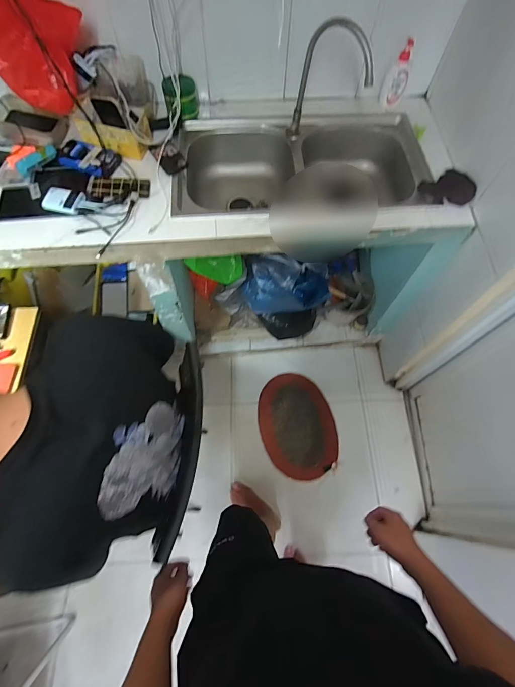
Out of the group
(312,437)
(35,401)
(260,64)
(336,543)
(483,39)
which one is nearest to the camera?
(35,401)

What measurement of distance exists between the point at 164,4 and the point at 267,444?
1463 mm

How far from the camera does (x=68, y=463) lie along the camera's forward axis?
486 millimetres

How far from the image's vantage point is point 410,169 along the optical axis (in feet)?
3.44

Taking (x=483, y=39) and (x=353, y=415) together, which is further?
(x=353, y=415)

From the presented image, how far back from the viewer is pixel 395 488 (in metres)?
1.39

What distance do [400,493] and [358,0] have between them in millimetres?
1613

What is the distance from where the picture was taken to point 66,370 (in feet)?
1.65

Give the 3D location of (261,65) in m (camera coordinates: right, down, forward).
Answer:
(0.012, -0.852, 1.042)

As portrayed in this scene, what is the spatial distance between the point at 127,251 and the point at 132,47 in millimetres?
582

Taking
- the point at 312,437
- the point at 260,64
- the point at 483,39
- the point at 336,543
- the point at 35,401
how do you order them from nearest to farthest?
the point at 35,401 → the point at 483,39 → the point at 260,64 → the point at 336,543 → the point at 312,437

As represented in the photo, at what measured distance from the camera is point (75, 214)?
35.80 inches

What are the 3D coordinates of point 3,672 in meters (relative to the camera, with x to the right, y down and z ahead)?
(-0.820, 1.062, 1.100)

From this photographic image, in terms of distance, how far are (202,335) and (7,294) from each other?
0.78 metres

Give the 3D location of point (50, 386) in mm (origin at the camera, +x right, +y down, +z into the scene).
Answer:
(-298, 62, 490)

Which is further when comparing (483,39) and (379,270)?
(379,270)

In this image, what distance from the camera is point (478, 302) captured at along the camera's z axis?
39.32 inches

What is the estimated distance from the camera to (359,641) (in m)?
0.47

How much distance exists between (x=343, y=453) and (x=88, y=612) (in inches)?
43.23

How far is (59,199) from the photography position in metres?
0.90

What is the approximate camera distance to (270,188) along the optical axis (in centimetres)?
119.9

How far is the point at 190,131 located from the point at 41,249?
0.57 meters
